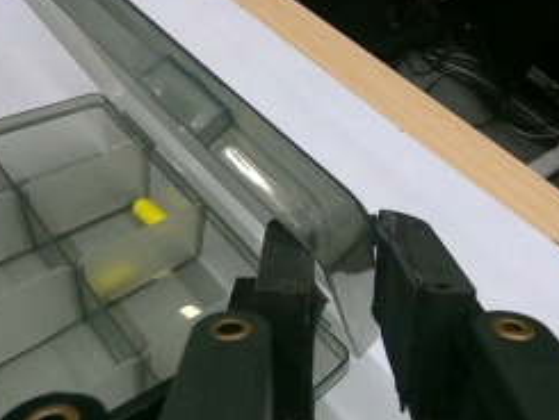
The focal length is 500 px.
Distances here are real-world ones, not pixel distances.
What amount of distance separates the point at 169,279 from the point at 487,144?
0.310 m

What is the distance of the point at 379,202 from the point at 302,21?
269 mm

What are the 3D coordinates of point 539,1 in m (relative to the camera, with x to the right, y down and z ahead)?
(0.752, -0.603, 1.406)

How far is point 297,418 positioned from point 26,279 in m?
0.201

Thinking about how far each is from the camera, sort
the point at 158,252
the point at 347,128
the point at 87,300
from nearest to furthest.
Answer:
1. the point at 87,300
2. the point at 158,252
3. the point at 347,128

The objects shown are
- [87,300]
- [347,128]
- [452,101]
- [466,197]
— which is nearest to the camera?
[87,300]

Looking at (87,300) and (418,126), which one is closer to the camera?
(87,300)

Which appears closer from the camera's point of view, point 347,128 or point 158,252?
point 158,252

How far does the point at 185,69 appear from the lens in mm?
116

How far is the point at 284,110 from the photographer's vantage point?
369 millimetres

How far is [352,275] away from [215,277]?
162mm

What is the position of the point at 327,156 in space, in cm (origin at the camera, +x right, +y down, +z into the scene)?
(3.3, -3.7, 34.3)

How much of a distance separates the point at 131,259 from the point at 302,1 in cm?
151.1

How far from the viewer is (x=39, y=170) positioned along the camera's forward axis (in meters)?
0.280

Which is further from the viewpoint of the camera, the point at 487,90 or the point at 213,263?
the point at 487,90

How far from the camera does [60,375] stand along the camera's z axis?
0.209 metres

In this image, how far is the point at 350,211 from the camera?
9.7cm

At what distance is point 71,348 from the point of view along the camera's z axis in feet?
0.714

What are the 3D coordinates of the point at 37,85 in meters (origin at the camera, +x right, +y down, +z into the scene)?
(-0.159, -0.082, 0.335)

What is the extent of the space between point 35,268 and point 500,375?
23.2 centimetres

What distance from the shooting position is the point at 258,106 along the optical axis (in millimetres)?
366

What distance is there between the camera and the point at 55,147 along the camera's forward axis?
27.7 cm

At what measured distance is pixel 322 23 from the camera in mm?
516
